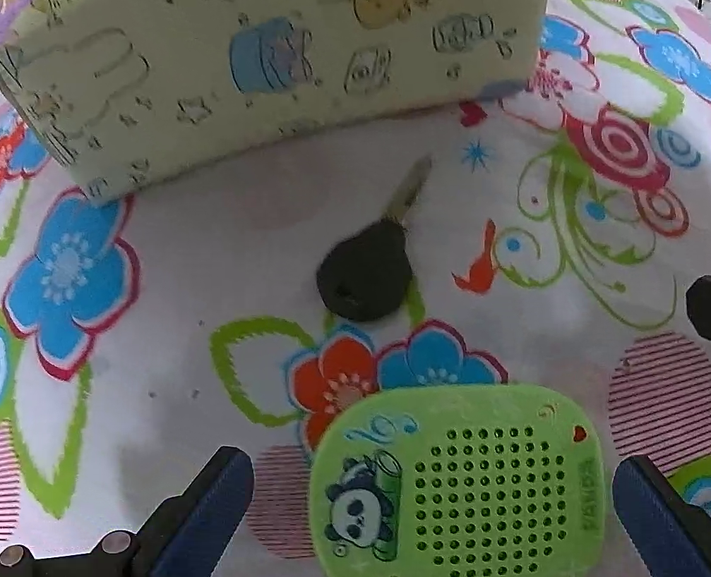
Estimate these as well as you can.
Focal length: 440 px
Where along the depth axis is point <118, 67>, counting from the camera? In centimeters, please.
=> Its depth is about 11.5 centimeters.
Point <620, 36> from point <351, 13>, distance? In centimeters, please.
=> I get 20.2 centimeters.
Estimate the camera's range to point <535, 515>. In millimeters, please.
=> Roughly 106 millimeters.
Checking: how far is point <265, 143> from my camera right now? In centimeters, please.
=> Approximately 17.8 centimeters.
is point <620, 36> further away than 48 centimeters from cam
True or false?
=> False
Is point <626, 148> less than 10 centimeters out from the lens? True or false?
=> False
